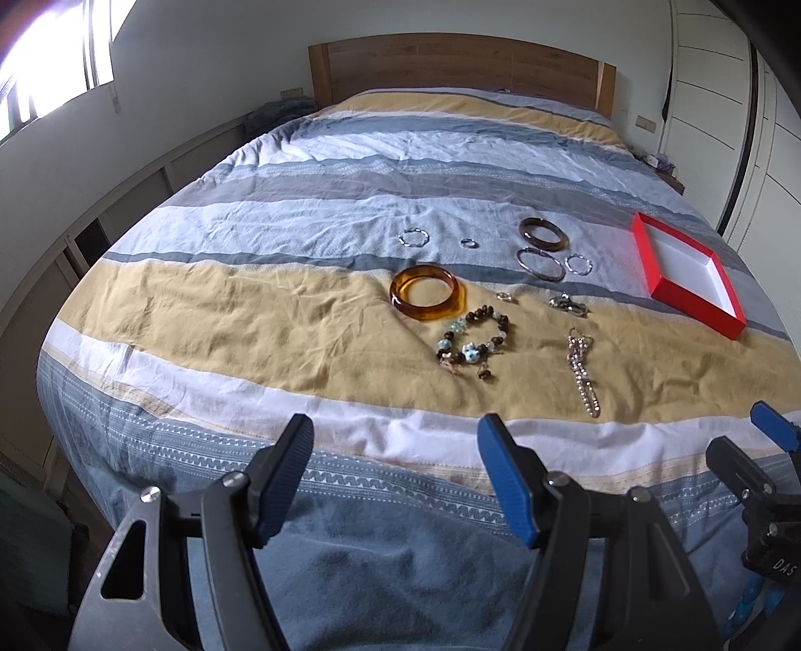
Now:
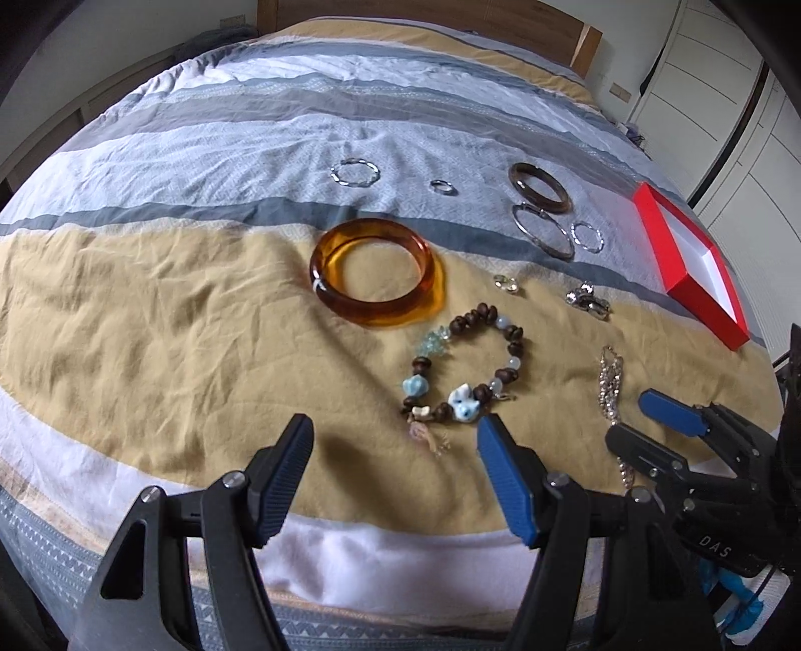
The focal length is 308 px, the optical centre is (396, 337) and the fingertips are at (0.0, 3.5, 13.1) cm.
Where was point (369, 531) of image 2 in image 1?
[416, 415]
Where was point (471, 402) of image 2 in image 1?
[473, 350]
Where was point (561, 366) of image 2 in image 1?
[536, 338]
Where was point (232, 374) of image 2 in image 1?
[348, 339]
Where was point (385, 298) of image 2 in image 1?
[431, 305]
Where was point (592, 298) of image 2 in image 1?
[570, 303]
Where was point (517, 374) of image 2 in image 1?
[503, 339]
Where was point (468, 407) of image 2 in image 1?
[472, 353]
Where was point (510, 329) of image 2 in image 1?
[499, 317]
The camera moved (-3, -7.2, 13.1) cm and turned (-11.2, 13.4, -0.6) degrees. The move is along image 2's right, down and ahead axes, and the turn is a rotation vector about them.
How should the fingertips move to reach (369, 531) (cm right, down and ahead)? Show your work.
Same point in image 1: (416, 415)
Lens distortion: too large to triangulate
Depth by eye: about 11.3 cm
Right of the camera: about -1.2 cm
Down from the camera: about 8.3 cm
From the fingertips = (right, down, depth) - fingertips = (-1.2, 8.3, 11.3) - (0.0, 3.5, 13.1) = (-1.2, 4.8, -1.8) cm
If I closed now, would that point be between the fingertips? no
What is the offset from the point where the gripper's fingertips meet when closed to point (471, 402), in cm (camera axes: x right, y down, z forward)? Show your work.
Same point in image 1: (473, 350)
Lens distortion: small
Without the rotation = (473, 350) rotated by (11.2, -13.4, 0.6) degrees = (400, 290)
Disparity in y = 290 - 402 = -112 px
Pixels from centre = 290 - 337 = -47 px
Depth = (focal length * move down - pixels from centre * move ahead) / disparity = (308 * (-7.2) - (-47) * 13.1) / (-112) = (-2217.6 - (-615.7)) / (-112) = -1601.9 / (-112) = 14.3 cm
Right of the camera = (x - centre x) * depth / focal length = (471 - 396) * 14.3 / 308 = 3.5 cm
Down from the camera = (y - centre y) * depth / focal length = (402 - 337) * 14.3 / 308 = 3.0 cm
From the fingertips = (right, down, depth) - fingertips = (3.5, 3.0, 14.3) - (0.0, 3.5, 13.1) = (3.5, -0.5, 1.2) cm
If I closed now, would that point be between the fingertips? maybe
